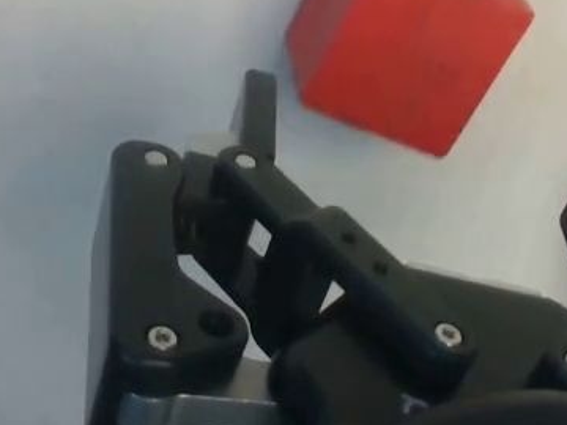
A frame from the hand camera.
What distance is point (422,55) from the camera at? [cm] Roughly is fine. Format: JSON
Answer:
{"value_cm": 26}
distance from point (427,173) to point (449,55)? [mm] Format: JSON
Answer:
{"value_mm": 88}
